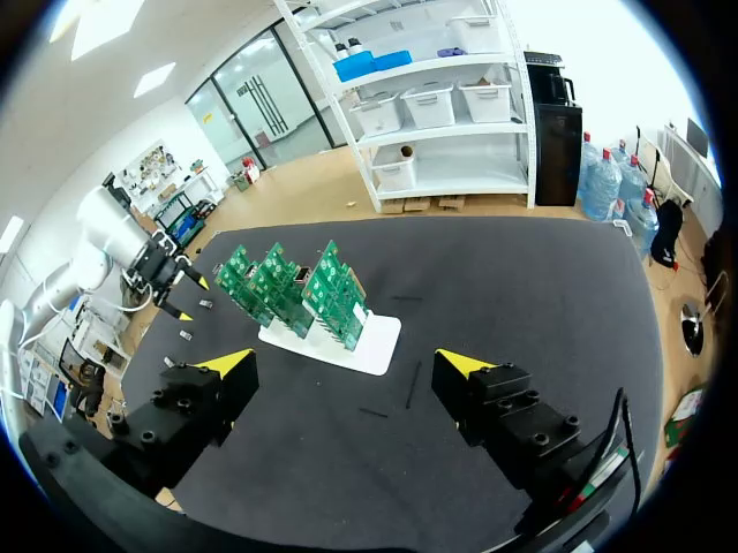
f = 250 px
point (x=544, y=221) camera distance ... 31.1 centimeters
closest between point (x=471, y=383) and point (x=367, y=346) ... Point (x=471, y=383)
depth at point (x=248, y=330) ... 40.9 centimeters
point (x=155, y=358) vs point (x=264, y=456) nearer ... Point (x=264, y=456)
